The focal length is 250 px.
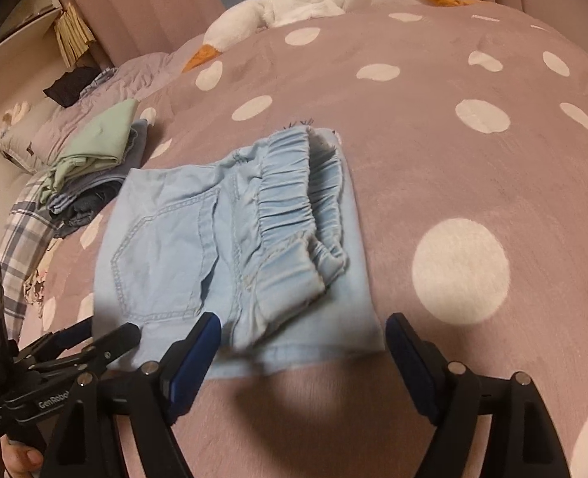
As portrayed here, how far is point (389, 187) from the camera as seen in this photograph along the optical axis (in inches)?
7.17

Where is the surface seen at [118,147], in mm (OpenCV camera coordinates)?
(-293, -155, 329)

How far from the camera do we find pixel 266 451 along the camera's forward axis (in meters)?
0.106

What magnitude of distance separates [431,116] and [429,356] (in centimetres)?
24.1

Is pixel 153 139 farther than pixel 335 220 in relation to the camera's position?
Yes

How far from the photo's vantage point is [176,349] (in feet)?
0.261

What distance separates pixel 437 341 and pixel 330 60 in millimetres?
418

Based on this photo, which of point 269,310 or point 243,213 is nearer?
point 269,310

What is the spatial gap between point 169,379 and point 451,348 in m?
0.131

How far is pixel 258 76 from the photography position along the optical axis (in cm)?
38.4

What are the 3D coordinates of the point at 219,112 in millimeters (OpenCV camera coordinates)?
(-130, -219, 387)

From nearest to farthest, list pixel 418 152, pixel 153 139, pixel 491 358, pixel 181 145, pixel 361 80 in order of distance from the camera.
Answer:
pixel 491 358, pixel 418 152, pixel 361 80, pixel 181 145, pixel 153 139

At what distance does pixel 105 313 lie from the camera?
17.3cm

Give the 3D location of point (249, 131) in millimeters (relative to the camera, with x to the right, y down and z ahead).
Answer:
(-60, -142, 311)

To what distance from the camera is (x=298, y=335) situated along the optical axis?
11.8cm

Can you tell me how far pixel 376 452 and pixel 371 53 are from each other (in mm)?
480

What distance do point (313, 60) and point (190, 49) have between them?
77.9 centimetres

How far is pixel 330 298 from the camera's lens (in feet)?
0.399

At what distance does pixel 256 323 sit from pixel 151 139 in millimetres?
516

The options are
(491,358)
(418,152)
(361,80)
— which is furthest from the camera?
(361,80)

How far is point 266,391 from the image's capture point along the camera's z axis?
128 millimetres

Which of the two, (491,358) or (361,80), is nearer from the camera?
(491,358)

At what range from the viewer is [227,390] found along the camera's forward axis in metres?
0.135
